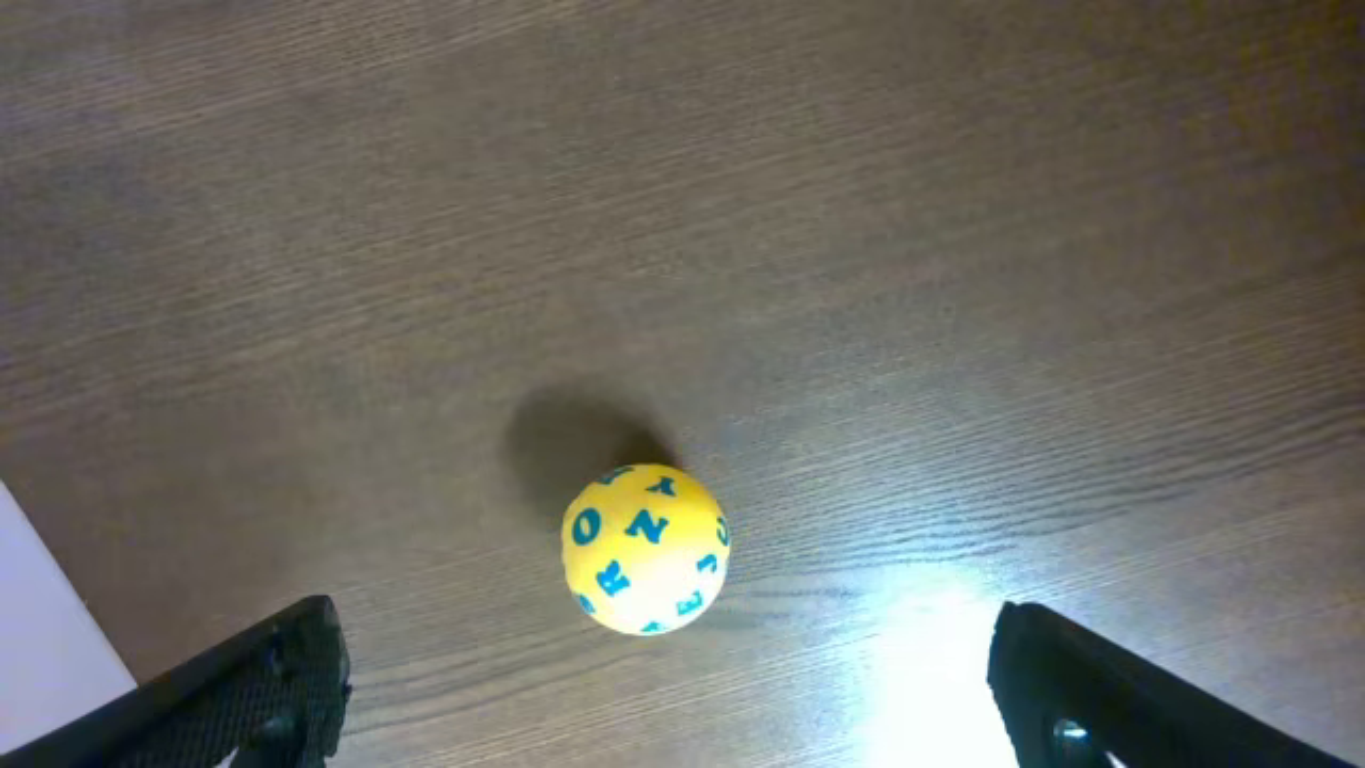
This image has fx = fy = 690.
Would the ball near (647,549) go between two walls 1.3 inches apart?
no
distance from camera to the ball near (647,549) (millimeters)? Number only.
245
